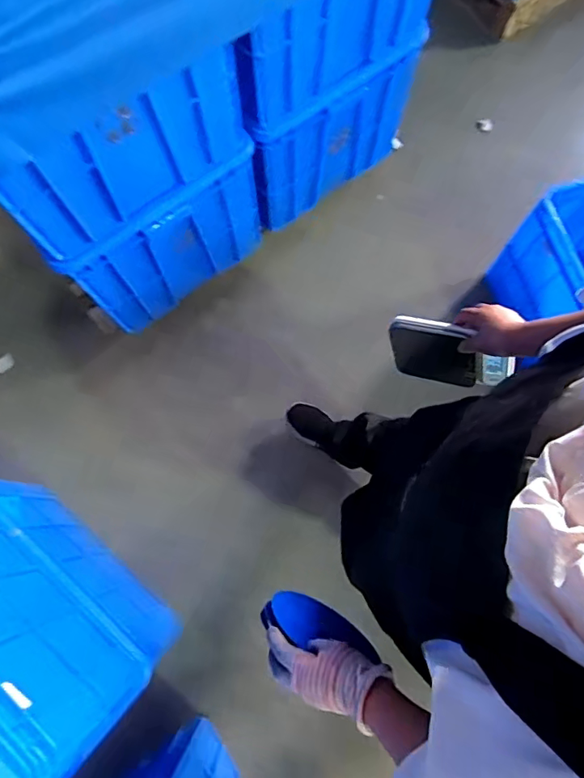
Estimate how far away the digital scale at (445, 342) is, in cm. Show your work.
Endpoints: (389, 340), (515, 367)
Actual size: about 21.6 cm
Apparent size = sqrt((515 - 389)^2 + (367 - 340)^2) = 129 px
Focal length: about 490 px
Depth = focal length * actual size / apparent size = 490 * 21.6 / 129 = 82.0 cm
